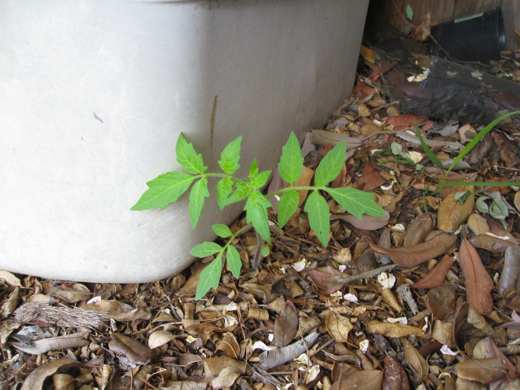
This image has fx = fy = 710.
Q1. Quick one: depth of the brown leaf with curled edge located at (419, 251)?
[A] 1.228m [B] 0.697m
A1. B

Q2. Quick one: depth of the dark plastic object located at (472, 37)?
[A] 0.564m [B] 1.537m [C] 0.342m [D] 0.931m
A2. D

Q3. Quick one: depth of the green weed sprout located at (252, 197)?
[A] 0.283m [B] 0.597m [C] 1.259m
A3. B

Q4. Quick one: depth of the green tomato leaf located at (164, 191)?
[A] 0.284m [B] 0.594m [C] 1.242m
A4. B

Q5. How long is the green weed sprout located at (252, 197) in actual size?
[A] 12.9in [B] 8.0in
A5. B

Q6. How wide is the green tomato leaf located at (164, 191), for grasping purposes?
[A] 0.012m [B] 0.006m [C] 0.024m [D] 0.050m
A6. C

